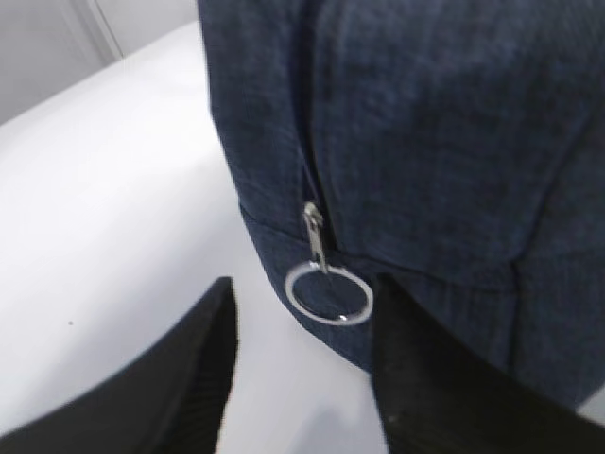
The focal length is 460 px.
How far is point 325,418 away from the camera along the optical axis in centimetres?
20.0

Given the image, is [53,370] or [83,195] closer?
[53,370]

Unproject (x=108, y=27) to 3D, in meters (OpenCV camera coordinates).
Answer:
(-0.386, -0.357, 0.919)

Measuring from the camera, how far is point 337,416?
0.655 ft

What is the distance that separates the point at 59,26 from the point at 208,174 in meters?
0.700

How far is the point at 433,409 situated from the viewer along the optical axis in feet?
0.232

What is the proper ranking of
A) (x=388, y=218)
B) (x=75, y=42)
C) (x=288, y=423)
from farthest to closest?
(x=75, y=42)
(x=288, y=423)
(x=388, y=218)

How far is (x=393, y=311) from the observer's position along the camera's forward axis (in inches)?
3.86

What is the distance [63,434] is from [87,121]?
1.719ft

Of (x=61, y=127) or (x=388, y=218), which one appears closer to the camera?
(x=388, y=218)

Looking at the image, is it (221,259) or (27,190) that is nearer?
(221,259)

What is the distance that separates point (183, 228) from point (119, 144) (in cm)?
17.9

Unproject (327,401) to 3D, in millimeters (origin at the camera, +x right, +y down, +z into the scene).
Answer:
(10, 84, 206)

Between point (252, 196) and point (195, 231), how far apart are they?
18.0 centimetres

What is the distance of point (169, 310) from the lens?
0.882ft

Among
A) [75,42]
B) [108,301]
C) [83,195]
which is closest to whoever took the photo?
[108,301]

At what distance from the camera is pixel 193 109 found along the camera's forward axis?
0.478m

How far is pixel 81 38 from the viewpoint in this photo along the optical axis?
0.904 metres

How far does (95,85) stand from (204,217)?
38.2 centimetres

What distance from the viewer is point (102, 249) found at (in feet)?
1.083

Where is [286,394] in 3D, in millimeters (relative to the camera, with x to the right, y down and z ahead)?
(-8, 84, 212)

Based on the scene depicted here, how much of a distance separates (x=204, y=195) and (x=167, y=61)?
1.097ft

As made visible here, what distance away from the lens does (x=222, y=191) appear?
0.348 m
